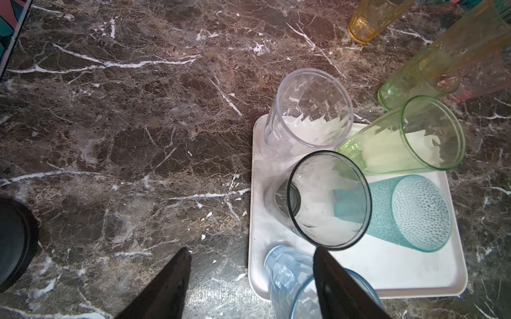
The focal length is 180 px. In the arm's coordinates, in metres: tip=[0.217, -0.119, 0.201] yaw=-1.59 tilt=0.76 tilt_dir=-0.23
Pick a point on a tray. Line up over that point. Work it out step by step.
Tray: pixel (403, 273)
Spot straight below the gripper: (227, 224)
Gap right in the picture ≈ 0.298 m
Gap up in the picture ≈ -0.078 m
Picture right, in the arm's axes = (cos(yaw), sin(yaw)) = (cos(-1.59), sin(-1.59)) = (-0.019, -1.000)
Picture up, in the arm's axes = (-sin(yaw), cos(yaw)) = (1.000, -0.019)
Move = gap right * picture right + gap up * picture up = 0.298 * (-0.019, -1.000) + (-0.078) * (1.000, -0.019) = (-0.084, -0.297) m
Goal = tip + move = (0.217, -0.119) + (-0.084, -0.297) = (0.133, -0.416) m
Distance to move = sqrt((-0.084)^2 + (-0.297)^2) = 0.309 m
Lined up before moving (within 0.02 m)? 0.309 >= 0.02, so no
